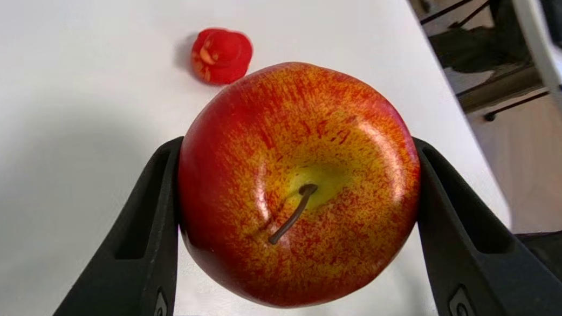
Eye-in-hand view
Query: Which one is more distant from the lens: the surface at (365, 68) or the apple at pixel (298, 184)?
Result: The surface at (365, 68), I'd say.
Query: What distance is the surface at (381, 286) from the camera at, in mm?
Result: The depth is 321mm.
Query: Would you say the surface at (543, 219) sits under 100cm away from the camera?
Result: no
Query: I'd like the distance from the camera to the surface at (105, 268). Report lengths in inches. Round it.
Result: Somewhere near 3in.
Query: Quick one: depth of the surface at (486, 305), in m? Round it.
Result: The camera is 0.07m from the surface at (486, 305).
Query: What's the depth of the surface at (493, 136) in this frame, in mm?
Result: Somewhere near 2088mm.
